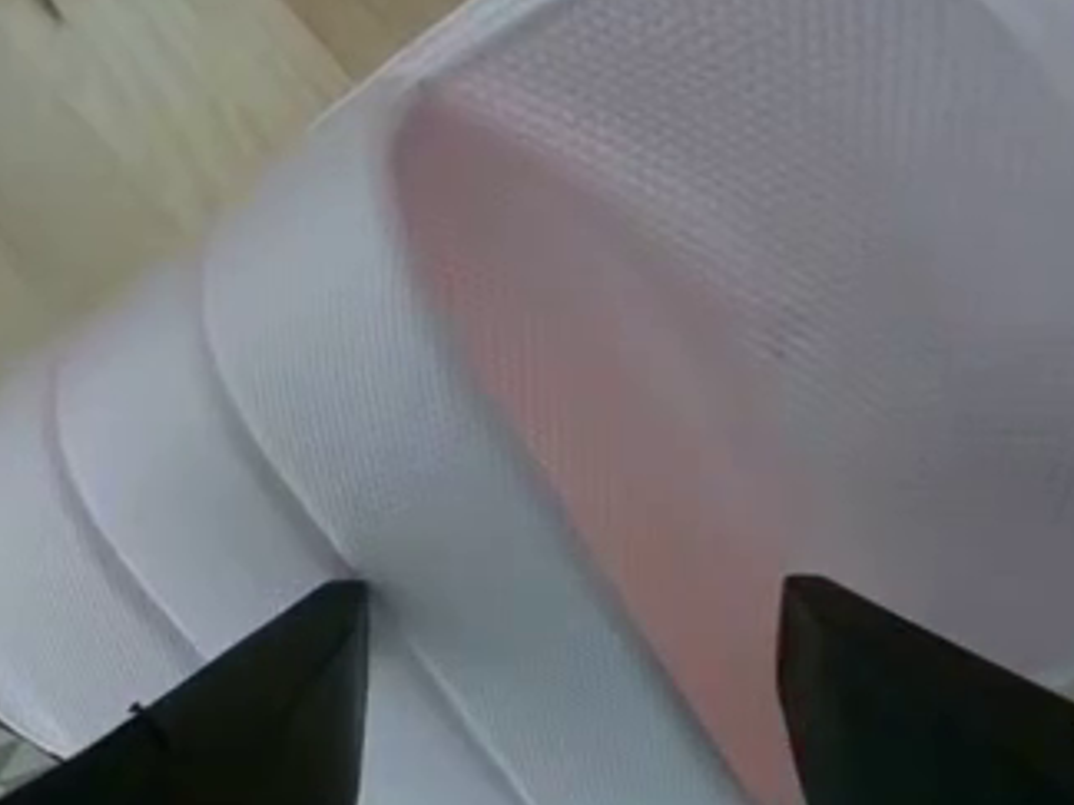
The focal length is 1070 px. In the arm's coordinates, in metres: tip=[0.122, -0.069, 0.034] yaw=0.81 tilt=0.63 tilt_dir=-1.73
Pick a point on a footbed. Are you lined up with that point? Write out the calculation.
Footbed: pixel (558, 703)
Spot straight below the gripper: (579, 603)
Error right in the image ≈ -0.001 m
Error up in the image ≈ -0.015 m
Image right, in the arm's axes = (cos(yaw), sin(yaw)) = (cos(0.81), sin(0.81)) = (0.689, 0.724)
Image up, in the arm's axes = (-sin(yaw), cos(yaw)) = (-0.724, 0.689)
Move = error right × image right + error up × image up = -0.001 × (0.689, 0.724) + (-0.015) × (-0.724, 0.689) = (0.010, -0.011) m
Target = tip + move = (0.122, -0.069) + (0.010, -0.011) = (0.132, -0.080) m
Distance to move = √(0.010² + (-0.011)²) = 0.015 m
Lined up (within 0.02 m)? 0.015 < 0.02, so yes
